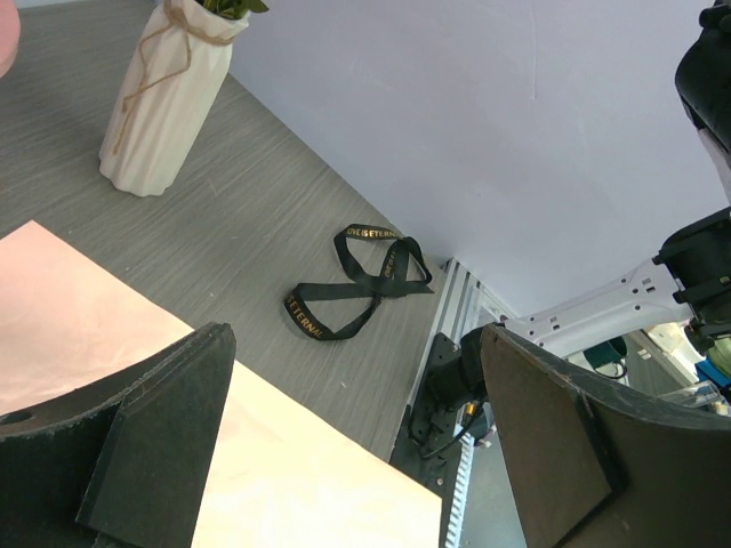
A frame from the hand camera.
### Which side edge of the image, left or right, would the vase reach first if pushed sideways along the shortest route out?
left

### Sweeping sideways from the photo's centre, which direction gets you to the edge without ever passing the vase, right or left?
right

